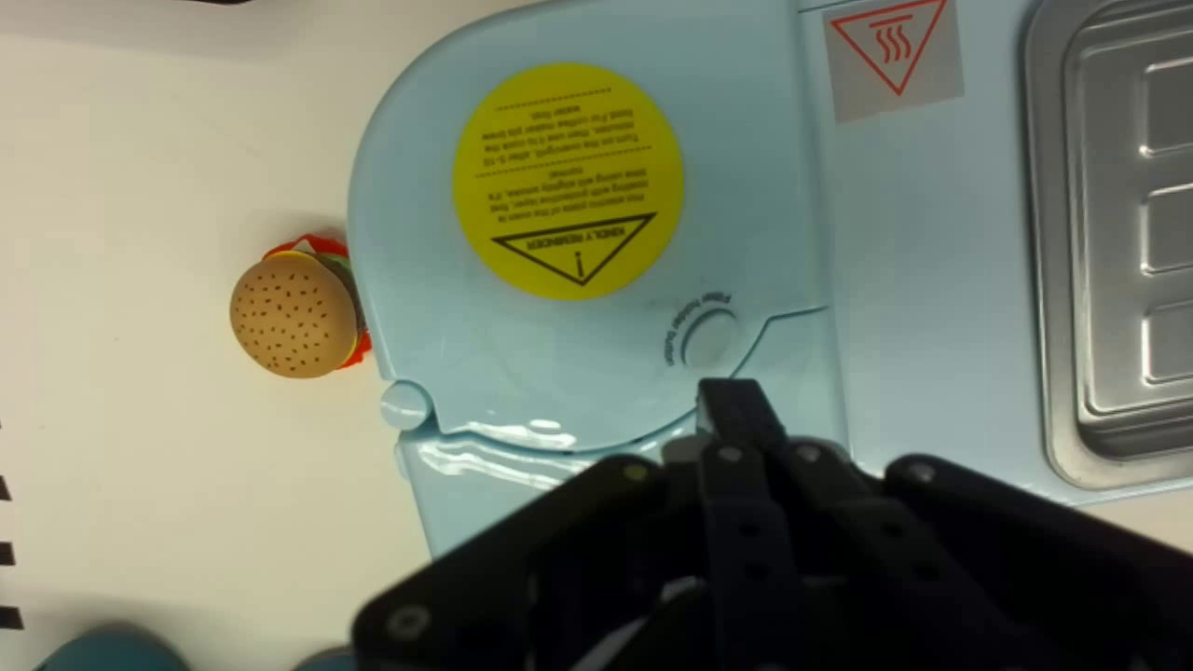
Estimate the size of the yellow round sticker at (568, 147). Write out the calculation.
Real span ≈ 6.4 cm
Opposite edges: (568, 63), (568, 299)
Span in the image = 299 − 63 = 236 px
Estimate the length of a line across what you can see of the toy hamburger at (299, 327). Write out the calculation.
Real span ≈ 7.1 cm
Opposite edges: (278, 246), (312, 376)
Span in the image = √((312 − 278)² + (376 − 246)²) = 134 px
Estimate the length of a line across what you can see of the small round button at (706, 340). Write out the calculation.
Real span ≈ 2.0 cm
Opposite edges: (690, 367), (726, 310)
Span in the image = √((726 − 690)² + (367 − 310)²) = 67 px
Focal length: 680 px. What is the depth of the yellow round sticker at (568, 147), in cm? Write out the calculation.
Depth = focal length × real span ÷ span in the image = 680 × 6.4 ÷ 236 = 18.4 cm
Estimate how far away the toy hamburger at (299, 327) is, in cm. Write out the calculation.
Depth = focal length × real span ÷ span in the image = 680 × 7.1 ÷ 134 = 36.0 cm
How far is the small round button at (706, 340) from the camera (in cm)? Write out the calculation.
Depth = focal length × real span ÷ span in the image = 680 × 2.0 ÷ 67 = 20.3 cm
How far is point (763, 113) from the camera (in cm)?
18.6
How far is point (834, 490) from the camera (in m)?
0.12
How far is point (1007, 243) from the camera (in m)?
0.20
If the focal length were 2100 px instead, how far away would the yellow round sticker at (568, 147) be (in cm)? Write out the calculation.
Depth = focal length × real span ÷ span in the image = 2100 × 6.4 ÷ 236 = 56.9 cm
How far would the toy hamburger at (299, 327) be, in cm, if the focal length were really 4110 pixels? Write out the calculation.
Depth = focal length × real span ÷ span in the image = 4110 × 7.1 ÷ 134 = 217.8 cm
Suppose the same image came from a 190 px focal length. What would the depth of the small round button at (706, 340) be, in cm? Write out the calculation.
Depth = focal length × real span ÷ span in the image = 190 × 2.0 ÷ 67 = 5.7 cm
